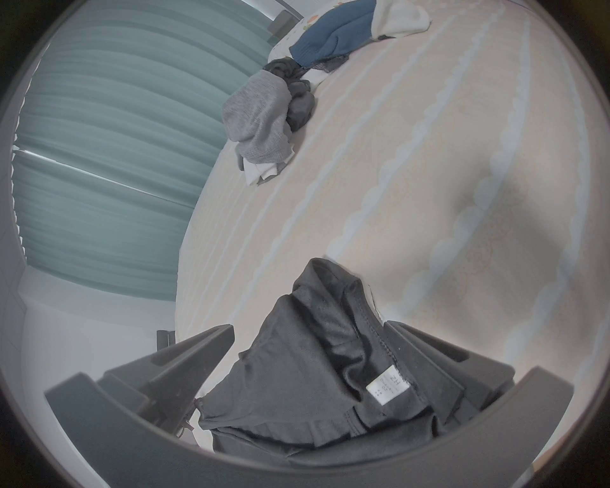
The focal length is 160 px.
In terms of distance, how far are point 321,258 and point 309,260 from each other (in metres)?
0.016

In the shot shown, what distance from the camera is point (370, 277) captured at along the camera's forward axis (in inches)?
4.95

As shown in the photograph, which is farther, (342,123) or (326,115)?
(326,115)

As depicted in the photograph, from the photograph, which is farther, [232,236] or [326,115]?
[232,236]

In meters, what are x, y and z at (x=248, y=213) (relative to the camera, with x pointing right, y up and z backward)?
(-0.110, 0.061, -0.311)

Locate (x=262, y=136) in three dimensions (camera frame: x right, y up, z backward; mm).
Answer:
(-61, 159, -212)

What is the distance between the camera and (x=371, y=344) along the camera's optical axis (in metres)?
0.107

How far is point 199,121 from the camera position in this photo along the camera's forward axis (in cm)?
95.3

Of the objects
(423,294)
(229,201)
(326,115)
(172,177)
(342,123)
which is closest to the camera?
(423,294)

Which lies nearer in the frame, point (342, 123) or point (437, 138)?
point (437, 138)

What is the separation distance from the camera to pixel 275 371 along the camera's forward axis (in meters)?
0.160

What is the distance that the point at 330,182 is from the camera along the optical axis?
0.589ft

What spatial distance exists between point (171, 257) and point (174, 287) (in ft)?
2.085

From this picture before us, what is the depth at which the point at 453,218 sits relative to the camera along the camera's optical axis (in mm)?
90

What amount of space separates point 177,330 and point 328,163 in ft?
3.699

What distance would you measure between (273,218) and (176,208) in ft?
5.291

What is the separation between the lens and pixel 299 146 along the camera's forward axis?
248 mm

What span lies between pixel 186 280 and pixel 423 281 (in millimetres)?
891

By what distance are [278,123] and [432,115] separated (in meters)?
0.199

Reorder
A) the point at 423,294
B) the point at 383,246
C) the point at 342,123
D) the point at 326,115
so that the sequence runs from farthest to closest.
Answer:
the point at 326,115 → the point at 342,123 → the point at 383,246 → the point at 423,294

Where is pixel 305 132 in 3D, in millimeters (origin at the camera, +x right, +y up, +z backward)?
(2, 190, -246)

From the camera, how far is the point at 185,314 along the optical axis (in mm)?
596

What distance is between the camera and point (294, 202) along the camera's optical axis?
217mm
